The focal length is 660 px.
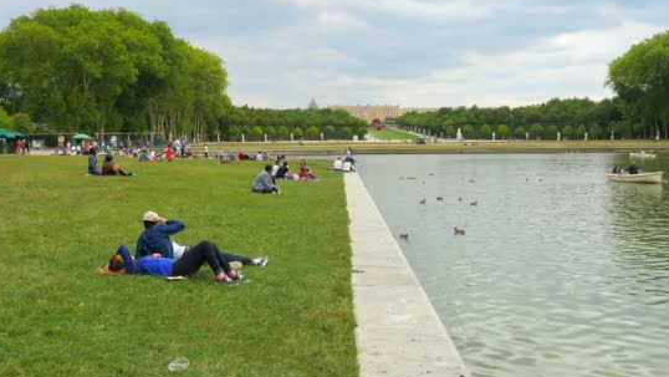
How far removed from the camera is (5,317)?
6.87 m

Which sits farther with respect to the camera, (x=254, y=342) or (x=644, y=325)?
(x=644, y=325)

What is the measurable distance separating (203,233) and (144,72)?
190 ft

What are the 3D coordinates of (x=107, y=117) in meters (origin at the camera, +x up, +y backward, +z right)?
(7.41, -68.76, -23.72)

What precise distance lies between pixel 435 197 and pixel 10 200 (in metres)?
14.7

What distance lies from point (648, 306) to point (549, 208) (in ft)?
39.1

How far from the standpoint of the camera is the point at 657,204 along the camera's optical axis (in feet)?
74.1

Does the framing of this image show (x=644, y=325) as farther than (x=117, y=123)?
No

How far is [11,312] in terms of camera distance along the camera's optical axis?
7.04 metres

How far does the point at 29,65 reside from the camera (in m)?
58.5

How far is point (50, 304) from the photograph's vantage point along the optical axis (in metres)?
7.49

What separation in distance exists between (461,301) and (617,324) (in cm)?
215

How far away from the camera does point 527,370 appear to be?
23.7ft

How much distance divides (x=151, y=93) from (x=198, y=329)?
67248 millimetres

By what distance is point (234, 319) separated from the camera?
7333 mm

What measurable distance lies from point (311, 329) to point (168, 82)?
67.8 metres

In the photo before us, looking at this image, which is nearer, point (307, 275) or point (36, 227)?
point (307, 275)

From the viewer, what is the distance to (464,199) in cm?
2428

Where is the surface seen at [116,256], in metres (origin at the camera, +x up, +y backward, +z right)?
(-0.96, -9.25, -3.06)

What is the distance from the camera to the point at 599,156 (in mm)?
63473

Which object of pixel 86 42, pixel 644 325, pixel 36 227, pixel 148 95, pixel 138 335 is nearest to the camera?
pixel 138 335

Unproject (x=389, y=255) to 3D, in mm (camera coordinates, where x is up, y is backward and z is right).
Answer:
(-1209, -11944, 996)

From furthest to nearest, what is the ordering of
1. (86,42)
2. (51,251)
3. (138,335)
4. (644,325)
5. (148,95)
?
(148,95) → (86,42) → (51,251) → (644,325) → (138,335)
